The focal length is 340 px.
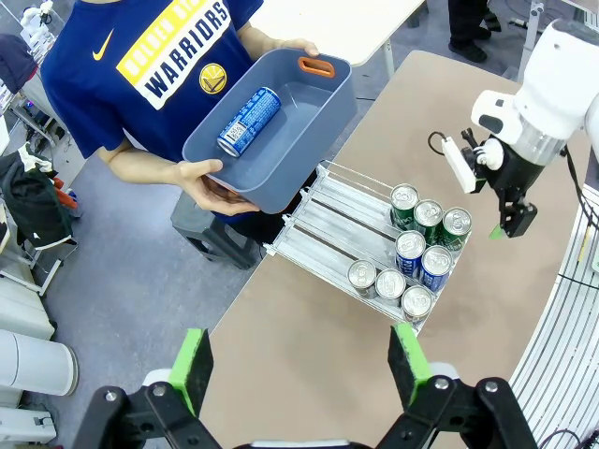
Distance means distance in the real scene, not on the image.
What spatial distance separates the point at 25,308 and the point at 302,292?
228.1 centimetres

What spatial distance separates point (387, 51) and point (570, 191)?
89.8cm

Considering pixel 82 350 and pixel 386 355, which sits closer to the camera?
pixel 386 355

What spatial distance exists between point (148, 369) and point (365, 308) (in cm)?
159.4

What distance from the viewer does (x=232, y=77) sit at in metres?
0.657

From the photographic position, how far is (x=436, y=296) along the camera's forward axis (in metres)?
0.621

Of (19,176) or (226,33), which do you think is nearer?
(226,33)

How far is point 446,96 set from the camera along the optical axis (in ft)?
2.619

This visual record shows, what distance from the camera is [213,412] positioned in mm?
662

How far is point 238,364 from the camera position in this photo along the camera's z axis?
0.694m

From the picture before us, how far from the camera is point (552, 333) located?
621 mm

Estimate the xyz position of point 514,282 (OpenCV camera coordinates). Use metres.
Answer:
(0.435, 0.113, 0.587)

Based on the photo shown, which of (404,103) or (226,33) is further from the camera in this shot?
(404,103)

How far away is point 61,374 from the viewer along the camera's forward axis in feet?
5.369

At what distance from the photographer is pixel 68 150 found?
2976 mm

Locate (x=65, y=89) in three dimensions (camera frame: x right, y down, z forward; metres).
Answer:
(-0.425, -0.248, 0.469)

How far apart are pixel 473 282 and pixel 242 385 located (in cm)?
53.2

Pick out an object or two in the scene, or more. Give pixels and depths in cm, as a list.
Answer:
- bin (339, 93): 49.7 cm
